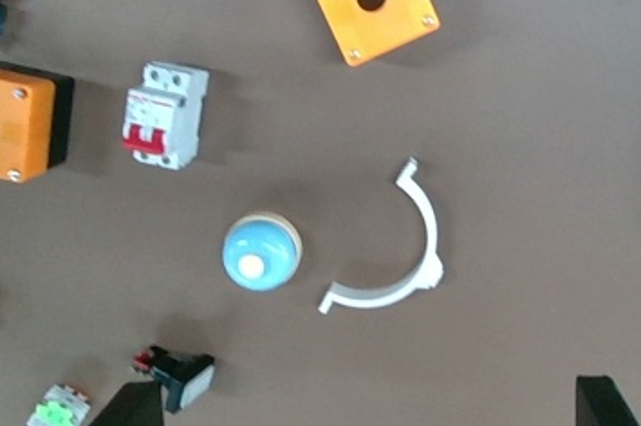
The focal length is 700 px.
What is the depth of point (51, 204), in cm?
60.8
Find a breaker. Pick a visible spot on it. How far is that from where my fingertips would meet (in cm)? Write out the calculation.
Where the fingertips would meet: at (369, 390), depth ≈ 16.4 cm
Breaker: at (165, 107), depth ≈ 51.7 cm
Ahead = object depth − fingertip depth = 51.7 − 16.4 = 35.3 cm
Right of the fingertips ≈ -17.5 cm
Down from the fingertips ≈ -8.1 cm
Distance = √(ahead² + right² + down²) = √(35.3² + (-17.5)² + (-8.1)²) = 40.2 cm
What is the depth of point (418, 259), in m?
0.595
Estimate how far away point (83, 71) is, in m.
0.582
